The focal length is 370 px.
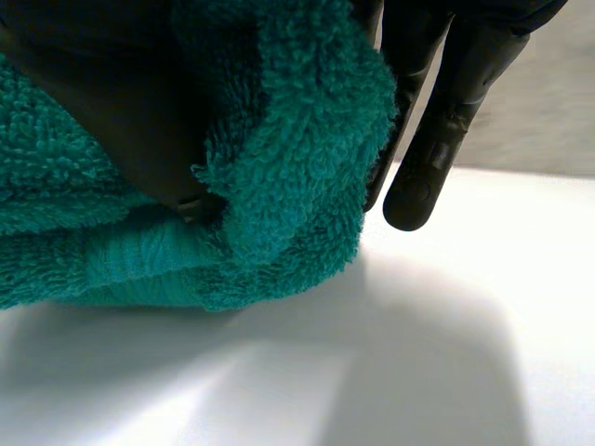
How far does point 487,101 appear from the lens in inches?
20.12

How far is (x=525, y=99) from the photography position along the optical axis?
49.1cm

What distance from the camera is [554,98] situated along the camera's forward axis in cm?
47.8

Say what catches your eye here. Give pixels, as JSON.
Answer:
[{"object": "towel", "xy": [288, 121]}]

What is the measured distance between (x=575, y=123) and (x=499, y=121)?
0.09 metres

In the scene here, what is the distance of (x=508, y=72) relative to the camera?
489 millimetres

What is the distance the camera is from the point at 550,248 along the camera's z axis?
25.3 centimetres

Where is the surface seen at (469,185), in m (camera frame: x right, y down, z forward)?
(0.208, -0.041, 0.434)

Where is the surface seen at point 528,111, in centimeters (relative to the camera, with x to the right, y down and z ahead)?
(31.9, -14.9, 49.4)

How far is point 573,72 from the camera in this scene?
0.46m

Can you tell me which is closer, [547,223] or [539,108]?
[547,223]

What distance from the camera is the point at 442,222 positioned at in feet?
0.98

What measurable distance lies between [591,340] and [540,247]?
0.301ft

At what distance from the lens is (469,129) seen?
53.2cm

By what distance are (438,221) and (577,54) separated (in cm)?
35.1

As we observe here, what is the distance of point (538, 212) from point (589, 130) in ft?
0.77
